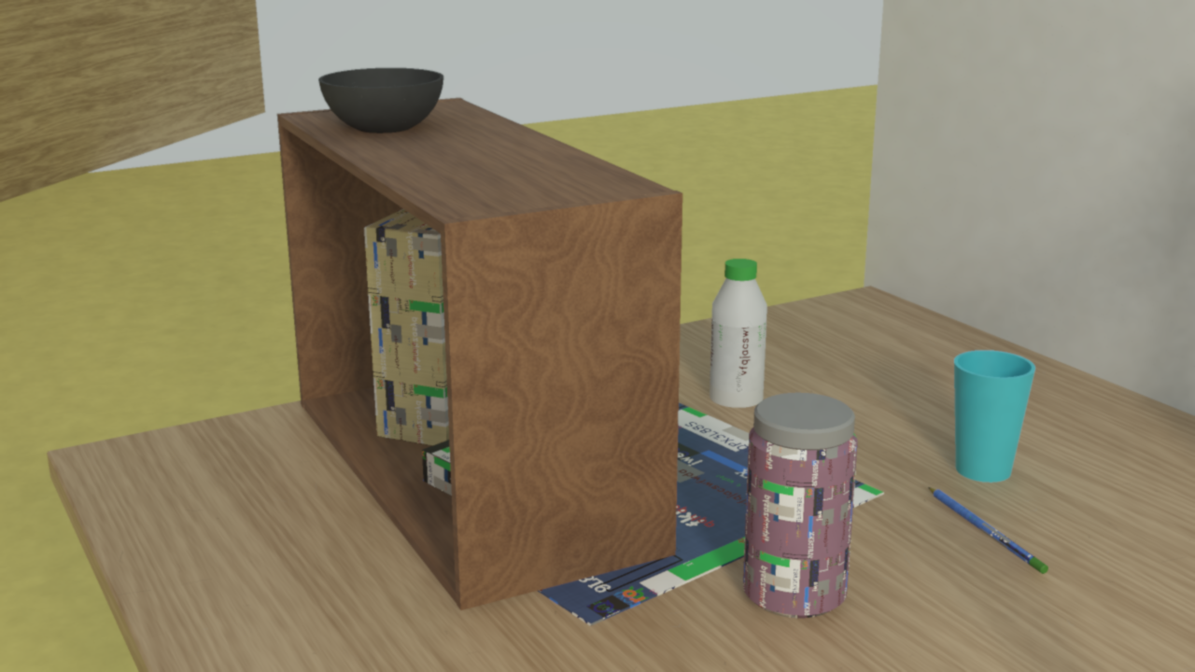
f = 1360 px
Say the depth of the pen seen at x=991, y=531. 1047 millimetres
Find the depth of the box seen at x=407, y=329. 1156 millimetres
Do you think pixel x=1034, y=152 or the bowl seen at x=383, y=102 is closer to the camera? the bowl seen at x=383, y=102
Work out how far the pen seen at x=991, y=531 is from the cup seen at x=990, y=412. 111 millimetres
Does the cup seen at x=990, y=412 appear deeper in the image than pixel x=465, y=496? yep
